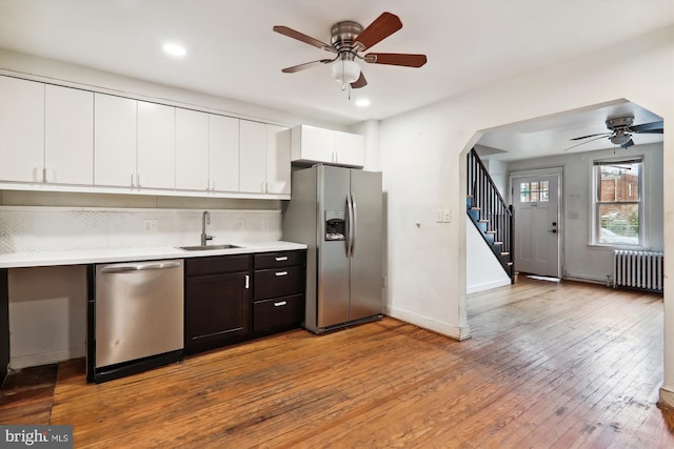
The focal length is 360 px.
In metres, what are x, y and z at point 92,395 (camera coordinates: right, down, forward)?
(-1.63, 1.14, 2.40)

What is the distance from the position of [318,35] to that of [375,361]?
8.29 ft

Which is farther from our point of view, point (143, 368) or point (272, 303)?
point (272, 303)

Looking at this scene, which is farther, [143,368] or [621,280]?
[621,280]

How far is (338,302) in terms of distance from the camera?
3768 millimetres

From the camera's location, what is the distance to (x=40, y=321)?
2893 mm

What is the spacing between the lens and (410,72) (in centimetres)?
297

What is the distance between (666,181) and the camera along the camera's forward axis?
2.33 m

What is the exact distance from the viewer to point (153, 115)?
3.18 metres

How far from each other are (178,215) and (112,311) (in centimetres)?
119

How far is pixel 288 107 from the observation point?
12.9ft

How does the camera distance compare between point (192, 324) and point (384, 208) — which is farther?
point (384, 208)

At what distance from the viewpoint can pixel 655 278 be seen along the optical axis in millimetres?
5551

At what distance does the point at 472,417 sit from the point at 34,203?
3.59 m

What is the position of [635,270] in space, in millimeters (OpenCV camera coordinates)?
(4801, 745, 5785)

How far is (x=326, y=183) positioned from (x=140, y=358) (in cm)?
220

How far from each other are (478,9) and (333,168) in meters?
1.92

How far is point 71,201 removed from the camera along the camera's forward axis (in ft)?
9.98

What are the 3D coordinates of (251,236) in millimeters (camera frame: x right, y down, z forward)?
(-967, 131, 4055)

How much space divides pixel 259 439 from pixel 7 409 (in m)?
1.62

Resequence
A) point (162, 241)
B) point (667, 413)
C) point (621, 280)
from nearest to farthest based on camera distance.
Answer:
point (667, 413) → point (162, 241) → point (621, 280)

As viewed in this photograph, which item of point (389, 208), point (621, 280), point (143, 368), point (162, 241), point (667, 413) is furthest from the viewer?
point (621, 280)

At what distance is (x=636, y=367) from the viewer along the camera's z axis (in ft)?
9.48
